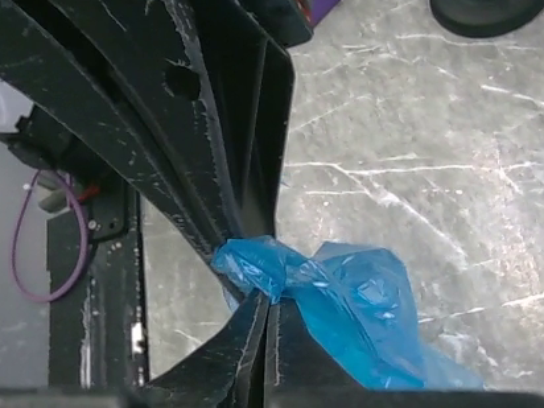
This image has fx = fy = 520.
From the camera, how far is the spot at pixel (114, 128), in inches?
5

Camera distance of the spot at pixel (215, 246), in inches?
6

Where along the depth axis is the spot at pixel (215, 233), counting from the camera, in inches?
6

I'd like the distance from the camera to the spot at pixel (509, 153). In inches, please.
17

